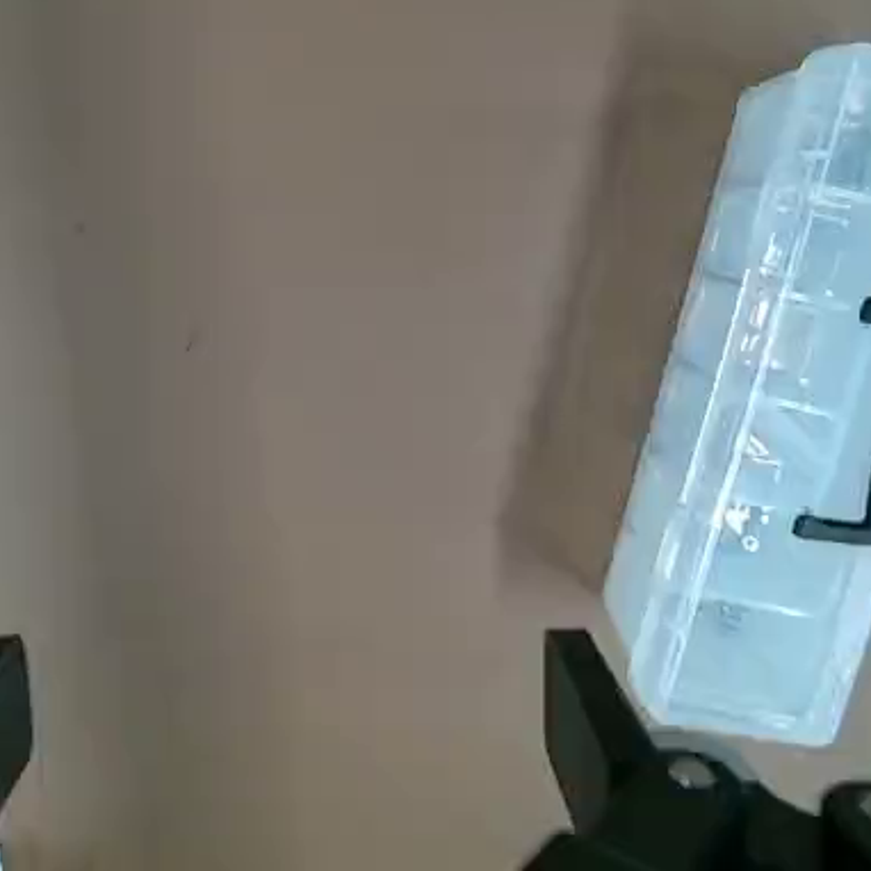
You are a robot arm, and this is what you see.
Compute the distance along the gripper's forward axis from the finger tips to the translucent box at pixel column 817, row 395.
Options: 0.31 m | 0.14 m | 0.65 m | 1.40 m
Answer: 0.31 m
What's the lateral misalignment of the translucent box relative to the jaws?
Options: 0.26 m to the left | 0.26 m to the right
Answer: 0.26 m to the right
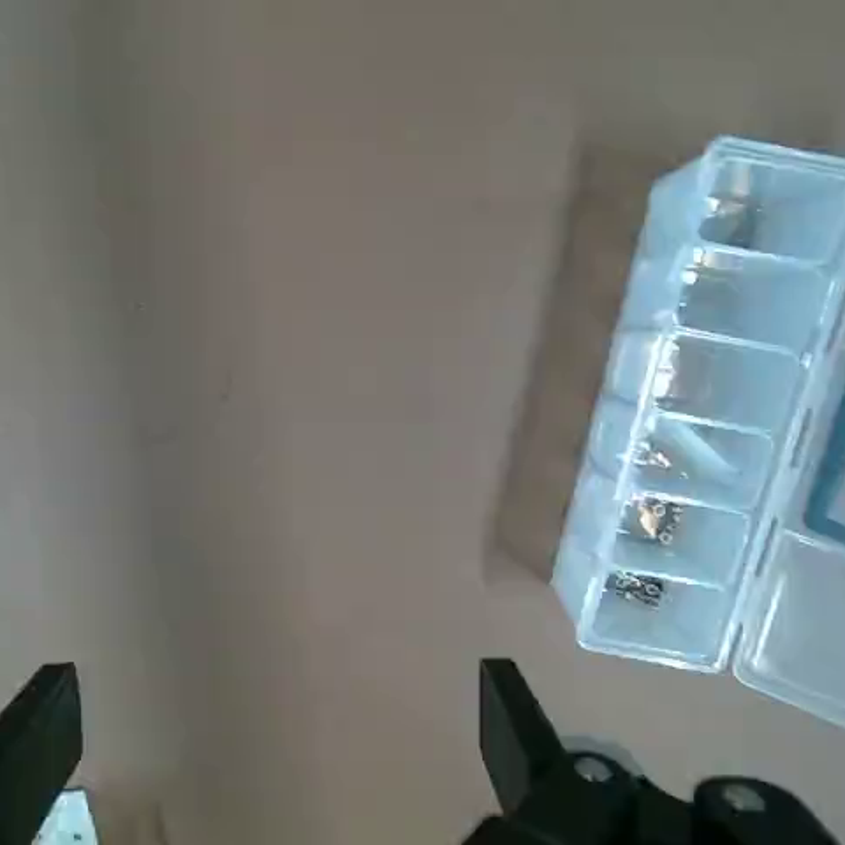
Compute the distance along the gripper's forward axis from the finger tips to the box at pixel column 719, row 484.
Options: 0.31 m | 0.62 m | 0.16 m | 0.08 m
Answer: 0.31 m
What's the lateral misalignment of the box at pixel column 719, row 484 relative to the jaws?
Options: 0.28 m to the left | 0.28 m to the right
Answer: 0.28 m to the right
